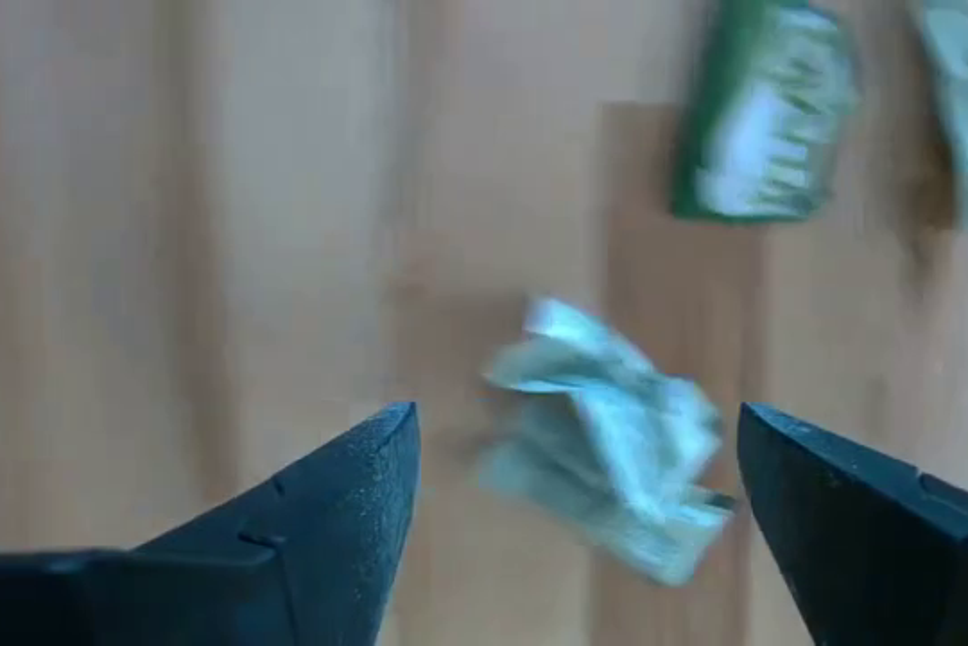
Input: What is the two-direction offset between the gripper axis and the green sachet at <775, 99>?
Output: 44 millimetres to the right and 57 millimetres up
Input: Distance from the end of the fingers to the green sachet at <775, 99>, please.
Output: 84 millimetres
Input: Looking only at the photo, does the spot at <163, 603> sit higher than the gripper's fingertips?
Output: no
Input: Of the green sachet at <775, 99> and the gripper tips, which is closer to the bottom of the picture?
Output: the gripper tips
